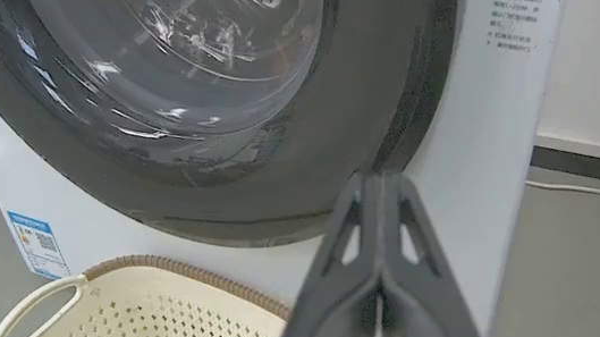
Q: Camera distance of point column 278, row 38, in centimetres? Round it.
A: I'd estimate 47 centimetres.
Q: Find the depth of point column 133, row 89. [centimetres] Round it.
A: Around 56 centimetres.
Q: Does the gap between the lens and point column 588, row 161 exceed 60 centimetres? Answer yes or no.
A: Yes
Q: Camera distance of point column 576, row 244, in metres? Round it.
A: I'd estimate 0.83 metres.
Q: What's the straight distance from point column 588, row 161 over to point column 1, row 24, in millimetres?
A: That's roughly 879 millimetres.
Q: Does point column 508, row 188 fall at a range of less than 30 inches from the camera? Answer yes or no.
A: Yes
